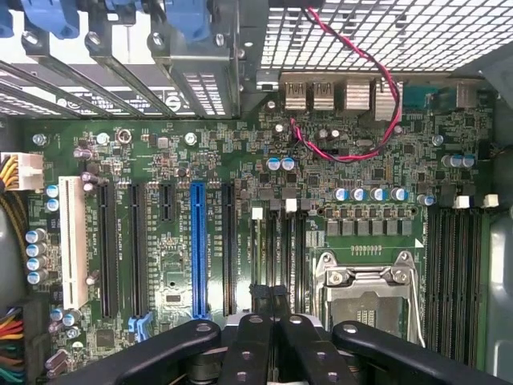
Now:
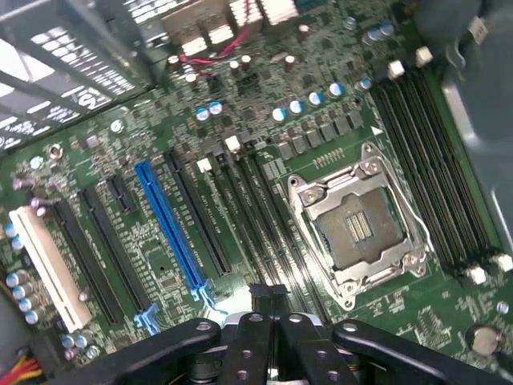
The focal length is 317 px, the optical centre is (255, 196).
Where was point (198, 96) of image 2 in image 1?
[276, 144]
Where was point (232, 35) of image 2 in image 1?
[332, 108]
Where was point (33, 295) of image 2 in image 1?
[42, 256]
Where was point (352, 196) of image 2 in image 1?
[372, 294]
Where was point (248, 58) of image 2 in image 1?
[336, 133]
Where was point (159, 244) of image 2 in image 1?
[180, 261]
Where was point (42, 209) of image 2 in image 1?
[90, 185]
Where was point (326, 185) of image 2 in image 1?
[354, 274]
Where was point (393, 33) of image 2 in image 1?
[472, 166]
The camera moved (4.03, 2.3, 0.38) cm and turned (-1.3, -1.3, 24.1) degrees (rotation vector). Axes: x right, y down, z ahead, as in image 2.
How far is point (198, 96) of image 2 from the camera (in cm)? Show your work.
Same point in image 1: (276, 144)
Lens distortion: small
Without the rotation = (276, 144) rotated by (1.3, 1.3, -24.1) degrees = (258, 131)
Parallax in x = 258 - 198 = 60 px
Pixels from centre = 258 - 255 = 3 px
Depth = (focal length * move right - pixels from centre * move ahead) / parallax = (317 * 4.03 - 3 * 0.38) / 60 = (1277.51 - 1.14) / 60 = 1276.37 / 60 = 21.3 cm
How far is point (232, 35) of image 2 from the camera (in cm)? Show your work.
Same point in image 1: (332, 108)
Lens distortion: small
Without the rotation = (332, 108) rotated by (1.3, 1.3, -24.1) degrees = (295, 74)
Parallax in x = 295 - 232 = 63 px
Pixels from centre = 295 - 255 = 40 px
Depth = (focal length * move right - pixels from centre * move ahead) / parallax = (317 * 4.03 - 40 * 0.38) / 63 = (1277.51 - 15.2) / 63 = 1262.31 / 63 = 20.0 cm
